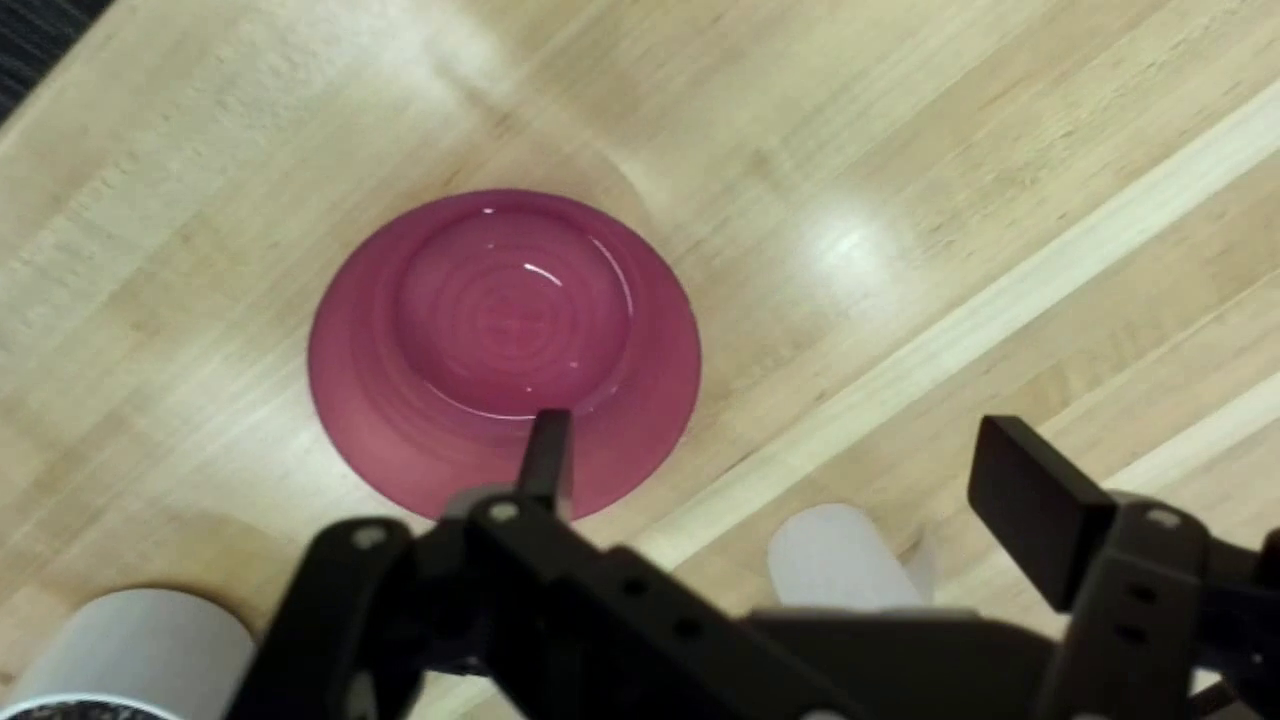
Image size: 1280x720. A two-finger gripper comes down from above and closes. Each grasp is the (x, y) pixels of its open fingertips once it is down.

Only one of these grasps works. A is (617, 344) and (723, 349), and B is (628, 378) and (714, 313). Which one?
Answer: A

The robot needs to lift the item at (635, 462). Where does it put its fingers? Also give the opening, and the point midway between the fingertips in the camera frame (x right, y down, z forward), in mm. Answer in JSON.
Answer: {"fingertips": [[621, 344], [717, 336]], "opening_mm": 34, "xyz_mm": [10, -7, 258]}

